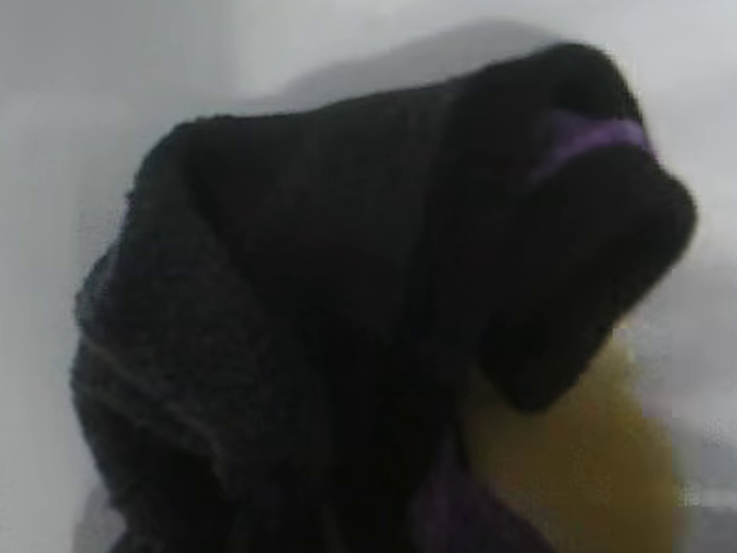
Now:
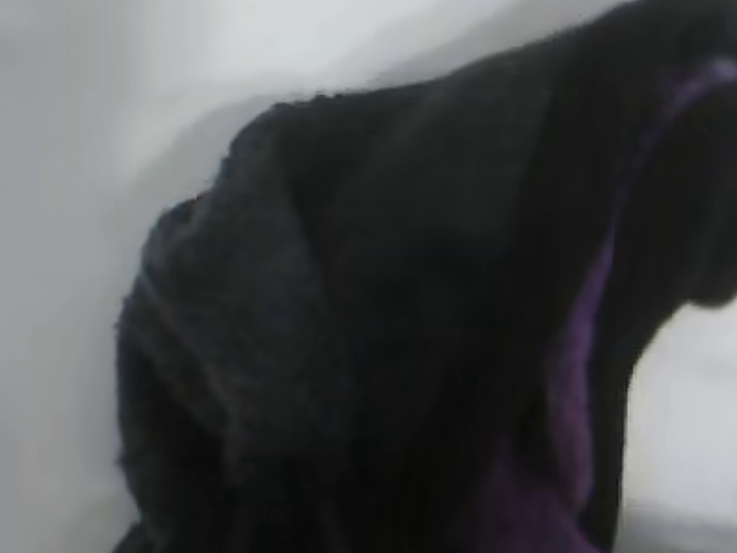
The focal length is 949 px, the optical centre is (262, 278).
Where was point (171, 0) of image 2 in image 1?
out of view
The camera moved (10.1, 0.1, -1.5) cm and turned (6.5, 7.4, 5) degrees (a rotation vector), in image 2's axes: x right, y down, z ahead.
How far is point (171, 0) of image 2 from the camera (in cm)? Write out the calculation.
Match in image 1: out of view, so can't triangulate
Estimated depth ≈ 12.2 cm
